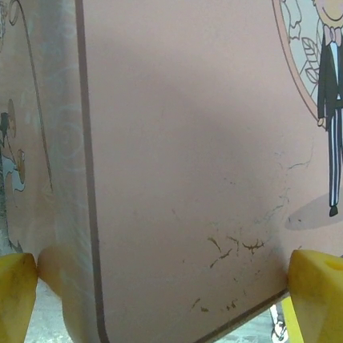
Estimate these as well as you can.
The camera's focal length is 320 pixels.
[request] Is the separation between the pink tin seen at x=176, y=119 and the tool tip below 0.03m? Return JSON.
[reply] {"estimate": false}
